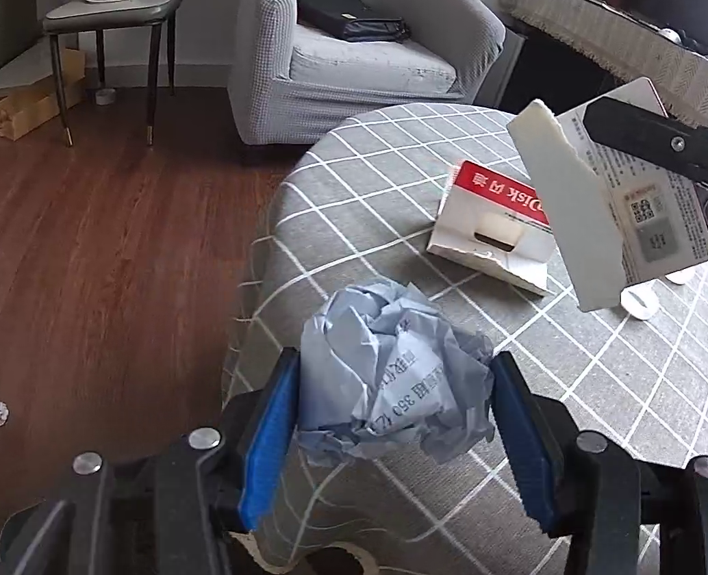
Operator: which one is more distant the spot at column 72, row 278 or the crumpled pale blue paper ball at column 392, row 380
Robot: spot at column 72, row 278
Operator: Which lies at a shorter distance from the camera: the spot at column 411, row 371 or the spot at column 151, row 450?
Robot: spot at column 411, row 371
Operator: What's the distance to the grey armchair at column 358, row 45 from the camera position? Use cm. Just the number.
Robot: 99.4
